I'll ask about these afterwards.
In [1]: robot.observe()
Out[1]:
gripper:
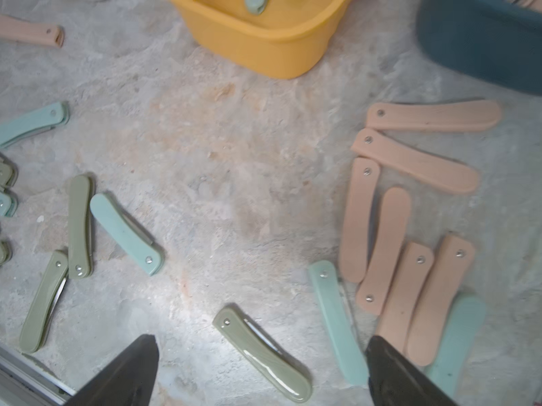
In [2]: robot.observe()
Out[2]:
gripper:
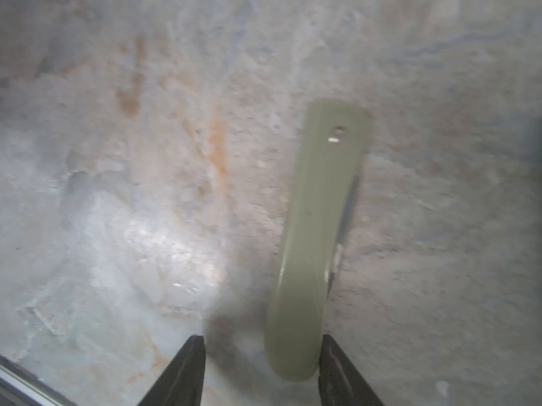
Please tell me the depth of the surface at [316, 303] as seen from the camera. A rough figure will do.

9 cm

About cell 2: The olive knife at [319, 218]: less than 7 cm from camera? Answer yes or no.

No

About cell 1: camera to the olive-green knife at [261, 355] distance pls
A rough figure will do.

20 cm

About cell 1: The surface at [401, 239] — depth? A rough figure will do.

19 cm

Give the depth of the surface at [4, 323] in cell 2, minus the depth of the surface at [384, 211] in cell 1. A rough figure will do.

-9 cm

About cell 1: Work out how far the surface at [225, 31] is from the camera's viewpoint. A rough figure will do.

18 cm

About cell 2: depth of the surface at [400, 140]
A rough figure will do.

9 cm

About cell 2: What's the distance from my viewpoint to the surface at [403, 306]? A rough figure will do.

9 cm

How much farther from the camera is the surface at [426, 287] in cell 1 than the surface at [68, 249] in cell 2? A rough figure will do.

9 cm

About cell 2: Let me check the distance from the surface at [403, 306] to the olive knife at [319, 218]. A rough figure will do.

5 cm

